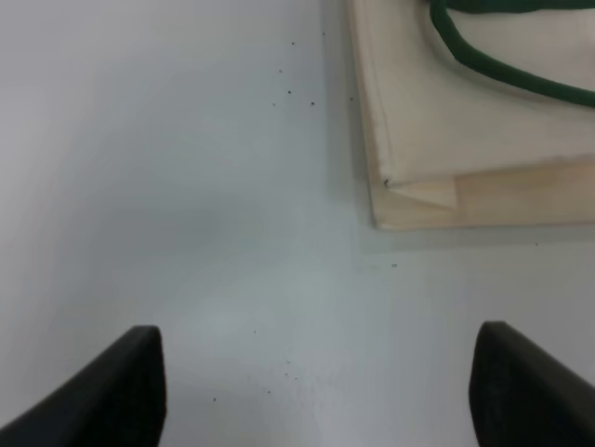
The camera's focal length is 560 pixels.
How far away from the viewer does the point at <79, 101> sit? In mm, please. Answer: The distance between the lens and the point at <79, 101> is 497 mm.
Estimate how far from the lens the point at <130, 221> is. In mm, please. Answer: Measured from the camera, the point at <130, 221> is 432 mm away.
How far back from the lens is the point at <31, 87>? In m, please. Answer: Measured from the camera, the point at <31, 87> is 0.508 m away.
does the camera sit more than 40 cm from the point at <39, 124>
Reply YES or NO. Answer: YES
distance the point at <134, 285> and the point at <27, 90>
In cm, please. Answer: The point at <134, 285> and the point at <27, 90> sit about 22.7 cm from each other.
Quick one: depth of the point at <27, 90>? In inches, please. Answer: The point at <27, 90> is at a depth of 19.9 in.
